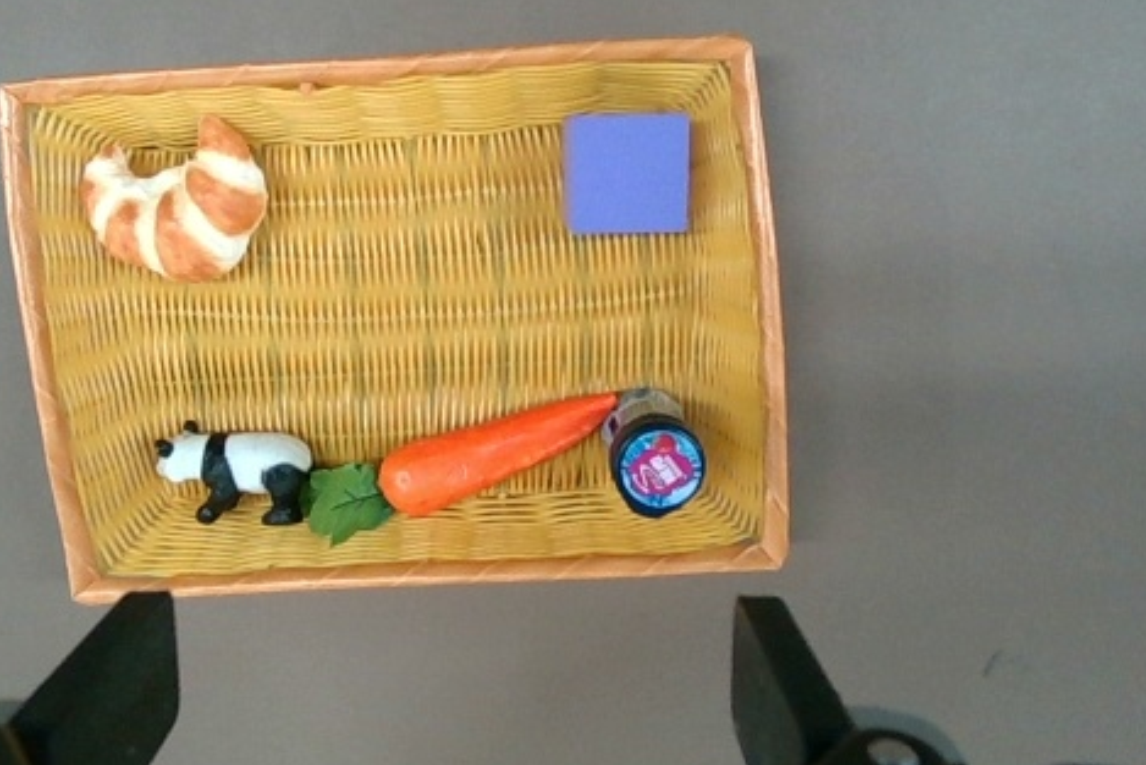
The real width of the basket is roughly 28 centimetres.
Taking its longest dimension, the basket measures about 40 centimetres.
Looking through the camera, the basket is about 56 centimetres away.
